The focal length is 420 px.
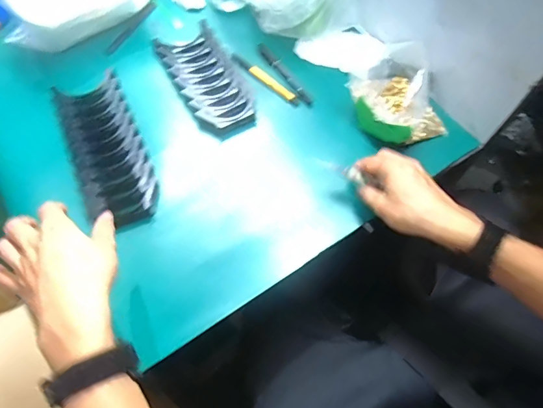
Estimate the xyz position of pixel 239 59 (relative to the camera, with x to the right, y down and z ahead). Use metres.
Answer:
(-0.049, -0.224, 0.647)

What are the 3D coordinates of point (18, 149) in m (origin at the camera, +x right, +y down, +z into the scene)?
(-0.349, -0.076, 0.575)

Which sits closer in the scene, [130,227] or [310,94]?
[130,227]

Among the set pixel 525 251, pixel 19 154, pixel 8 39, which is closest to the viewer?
pixel 525 251

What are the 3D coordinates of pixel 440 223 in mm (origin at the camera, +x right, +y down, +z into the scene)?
(169, 20, 416)

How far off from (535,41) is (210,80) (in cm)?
40.8

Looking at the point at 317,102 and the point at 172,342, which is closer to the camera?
the point at 172,342

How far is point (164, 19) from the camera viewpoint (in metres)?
0.680

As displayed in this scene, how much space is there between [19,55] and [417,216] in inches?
24.67

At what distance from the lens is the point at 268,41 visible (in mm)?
654

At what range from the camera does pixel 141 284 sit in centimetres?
48.8

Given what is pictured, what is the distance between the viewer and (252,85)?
62.4cm

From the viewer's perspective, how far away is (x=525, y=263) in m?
0.389

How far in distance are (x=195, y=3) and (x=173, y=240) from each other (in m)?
0.414

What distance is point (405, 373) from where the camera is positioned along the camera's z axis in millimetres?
504

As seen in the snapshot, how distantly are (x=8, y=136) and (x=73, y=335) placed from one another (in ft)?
1.323

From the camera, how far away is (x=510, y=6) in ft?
1.473

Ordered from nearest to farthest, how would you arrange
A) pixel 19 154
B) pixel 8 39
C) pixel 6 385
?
1. pixel 6 385
2. pixel 19 154
3. pixel 8 39

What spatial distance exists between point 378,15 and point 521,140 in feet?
2.630

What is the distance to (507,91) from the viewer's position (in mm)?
512

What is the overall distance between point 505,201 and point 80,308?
3.723 ft

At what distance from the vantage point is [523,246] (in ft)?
1.292
